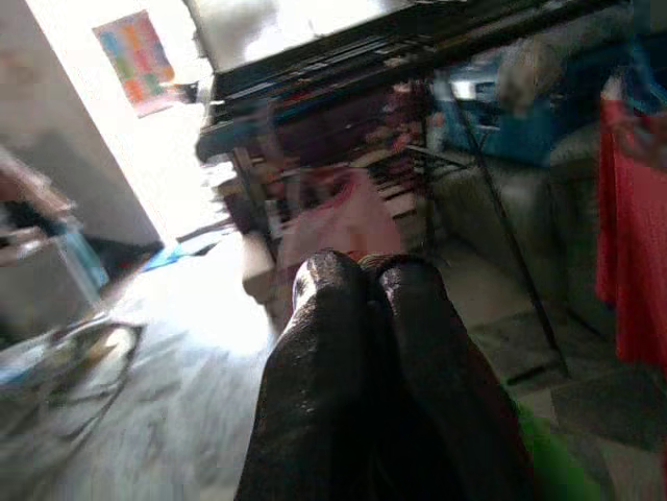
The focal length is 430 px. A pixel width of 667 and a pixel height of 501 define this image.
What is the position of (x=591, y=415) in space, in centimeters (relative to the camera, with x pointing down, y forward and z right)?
(35.1, 88.2, 53.8)

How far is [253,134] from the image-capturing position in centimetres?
38.6

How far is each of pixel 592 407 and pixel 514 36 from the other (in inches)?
31.99

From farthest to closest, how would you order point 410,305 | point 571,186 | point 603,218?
point 571,186, point 603,218, point 410,305

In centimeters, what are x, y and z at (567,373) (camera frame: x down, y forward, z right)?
(29.0, 98.3, 54.2)

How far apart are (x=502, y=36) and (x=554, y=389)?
0.827 meters

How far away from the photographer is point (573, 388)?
0.945 metres

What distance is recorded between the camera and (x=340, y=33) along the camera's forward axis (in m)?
0.798

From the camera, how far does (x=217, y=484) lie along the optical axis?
103.1 centimetres

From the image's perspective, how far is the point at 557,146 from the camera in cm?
91.3

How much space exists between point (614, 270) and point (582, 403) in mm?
341

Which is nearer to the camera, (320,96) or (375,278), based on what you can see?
(375,278)

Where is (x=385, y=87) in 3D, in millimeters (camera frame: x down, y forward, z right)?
(-159, 411, 47)

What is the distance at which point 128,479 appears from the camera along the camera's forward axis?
45.17 inches

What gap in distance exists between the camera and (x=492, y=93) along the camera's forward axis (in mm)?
1093

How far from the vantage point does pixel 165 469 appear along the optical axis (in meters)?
1.136

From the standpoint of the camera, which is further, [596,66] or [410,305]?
[596,66]

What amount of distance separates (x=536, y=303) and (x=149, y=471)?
1.108 m

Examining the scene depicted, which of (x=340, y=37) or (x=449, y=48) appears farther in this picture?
(x=340, y=37)

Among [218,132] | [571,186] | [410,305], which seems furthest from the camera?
[571,186]

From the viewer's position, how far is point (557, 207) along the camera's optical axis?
3.093ft

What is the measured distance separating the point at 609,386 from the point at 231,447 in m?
0.937

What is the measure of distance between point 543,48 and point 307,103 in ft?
2.344
